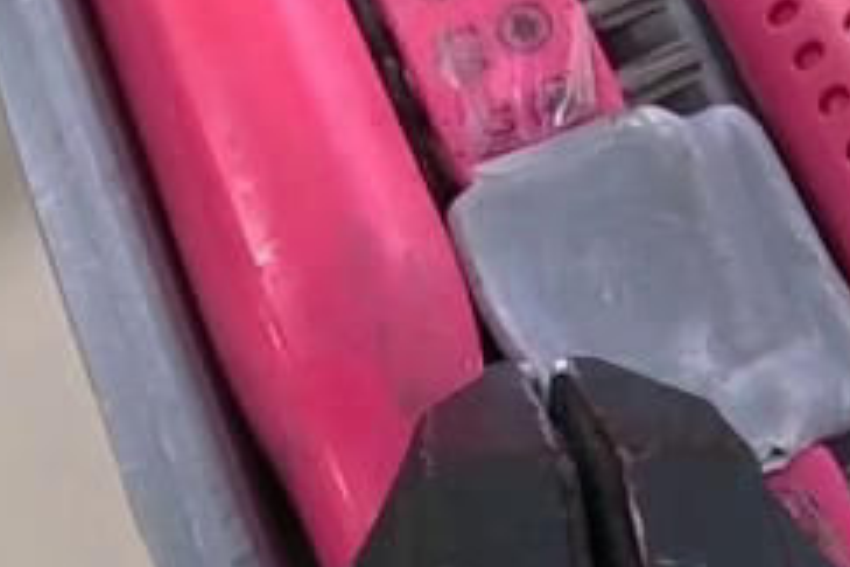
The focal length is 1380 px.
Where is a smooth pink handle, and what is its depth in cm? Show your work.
Location: (323, 267)
Edge pixels: (166, 207), (393, 116)
Apparent size = √((393 − 166)² + (207 − 116)²) = 245 px
Physical size ≈ 2.1 cm
Depth = focal length × physical size ÷ apparent size = 1380 × 2.1 ÷ 245 = 11.8 cm
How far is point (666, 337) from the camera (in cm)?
11.3
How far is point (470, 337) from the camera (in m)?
0.114
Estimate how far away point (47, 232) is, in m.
0.118
